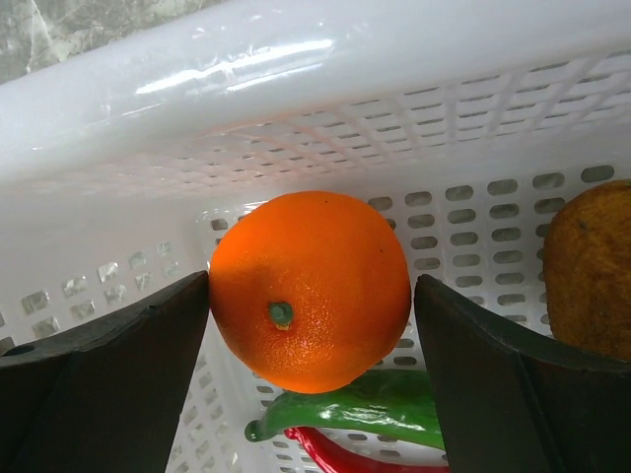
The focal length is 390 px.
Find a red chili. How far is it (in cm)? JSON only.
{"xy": [333, 458], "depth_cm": 20.1}
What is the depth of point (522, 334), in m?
0.087
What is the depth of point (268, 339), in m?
0.121
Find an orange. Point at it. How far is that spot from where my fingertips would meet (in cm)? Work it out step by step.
Where the fingertips would meet: at (309, 282), depth ≈ 14.9 cm
Orange: at (310, 281), depth ≈ 11.7 cm
Ahead = object depth − fingertip depth = 11.7 − 14.9 = -3.2 cm
Right of the fingertips ≈ 0.1 cm
Down from the fingertips ≈ -0.4 cm
Straight-line distance = √(ahead² + right² + down²) = √((-3.2)² + 0.1² + (-0.4)²) = 3.2 cm
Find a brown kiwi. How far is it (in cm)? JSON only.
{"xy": [588, 240], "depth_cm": 11.1}
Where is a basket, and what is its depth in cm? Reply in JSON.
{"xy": [463, 115], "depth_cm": 9.2}
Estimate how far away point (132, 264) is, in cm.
16.6
